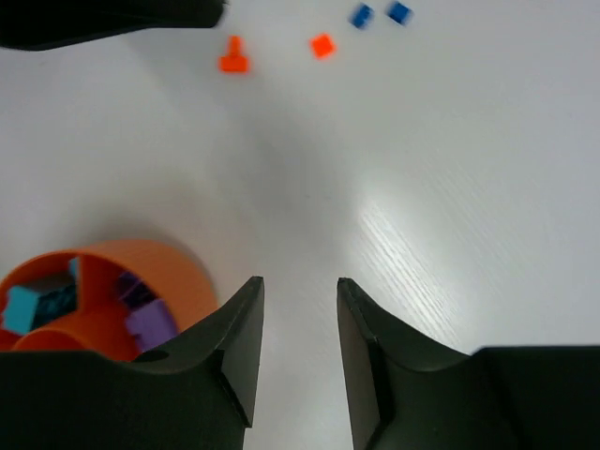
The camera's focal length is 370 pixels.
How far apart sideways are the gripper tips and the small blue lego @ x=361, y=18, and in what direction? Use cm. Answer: right by 4.9 centimeters
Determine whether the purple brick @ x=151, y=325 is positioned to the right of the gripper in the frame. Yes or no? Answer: no
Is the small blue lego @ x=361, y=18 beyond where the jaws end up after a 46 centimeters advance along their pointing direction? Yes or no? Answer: no
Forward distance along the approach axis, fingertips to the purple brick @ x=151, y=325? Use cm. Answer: approx. 1.8 centimeters
